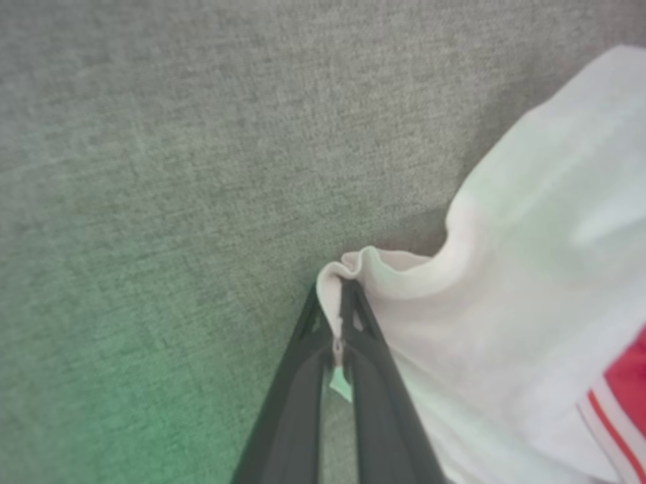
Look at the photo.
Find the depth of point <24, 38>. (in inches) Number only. 2.7
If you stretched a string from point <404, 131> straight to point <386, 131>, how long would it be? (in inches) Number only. 0.2
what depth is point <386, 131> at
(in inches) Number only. 3.2
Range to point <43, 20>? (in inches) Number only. 2.7
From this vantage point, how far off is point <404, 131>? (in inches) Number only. 3.2
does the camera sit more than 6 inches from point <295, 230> no
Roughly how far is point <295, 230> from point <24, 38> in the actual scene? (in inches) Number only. 2.8
